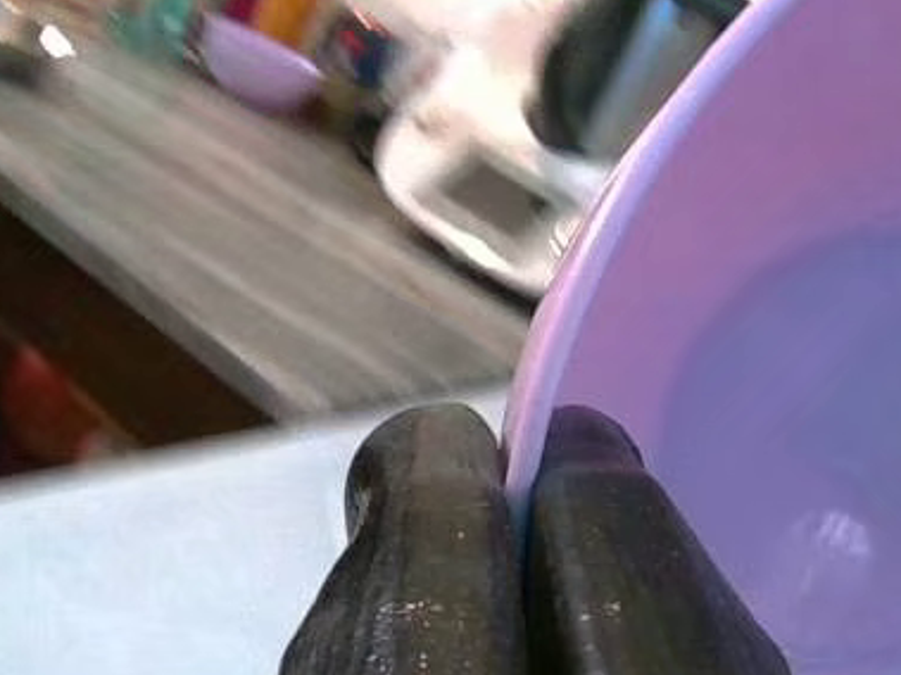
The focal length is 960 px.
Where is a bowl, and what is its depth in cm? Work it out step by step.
Pixel: (262, 72)
Opposite edges: (202, 41), (307, 96)
Apparent size = sqrt((307 - 202)**2 + (96 - 41)**2) = 119 px
Physical size ~ 12.5 cm
Depth = focal length * physical size / apparent size = 960 * 12.5 / 119 = 100.8 cm
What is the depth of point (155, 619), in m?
0.257
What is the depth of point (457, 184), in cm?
82.6
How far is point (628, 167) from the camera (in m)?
0.079
